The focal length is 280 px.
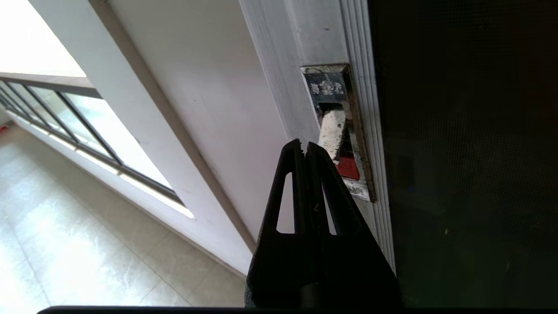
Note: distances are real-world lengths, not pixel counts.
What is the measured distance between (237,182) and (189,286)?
1258mm

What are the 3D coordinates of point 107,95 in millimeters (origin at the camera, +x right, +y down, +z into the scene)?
(-644, -236, 1047)

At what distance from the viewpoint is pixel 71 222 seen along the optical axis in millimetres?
2809

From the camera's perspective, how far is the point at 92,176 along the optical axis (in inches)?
132.60

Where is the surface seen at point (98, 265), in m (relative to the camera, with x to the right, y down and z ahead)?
(-1.444, 0.847, 2.235)

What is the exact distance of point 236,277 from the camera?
5.776 feet

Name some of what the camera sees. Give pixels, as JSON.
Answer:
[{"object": "latch", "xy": [344, 157]}, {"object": "door", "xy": [462, 153]}, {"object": "window", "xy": [66, 117]}]

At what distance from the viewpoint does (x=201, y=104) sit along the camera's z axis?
74.2 centimetres

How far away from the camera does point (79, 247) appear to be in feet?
8.136

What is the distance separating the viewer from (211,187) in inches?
40.26

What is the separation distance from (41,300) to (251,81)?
2693 mm

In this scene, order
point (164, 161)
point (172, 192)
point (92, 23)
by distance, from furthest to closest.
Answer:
point (172, 192), point (164, 161), point (92, 23)

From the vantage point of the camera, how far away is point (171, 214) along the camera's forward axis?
1.827m

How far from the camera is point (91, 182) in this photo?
10.682 feet

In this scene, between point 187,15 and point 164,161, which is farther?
point 164,161

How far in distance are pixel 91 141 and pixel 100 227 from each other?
0.822 metres

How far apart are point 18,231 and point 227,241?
3026 mm

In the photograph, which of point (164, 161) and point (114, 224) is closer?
point (164, 161)
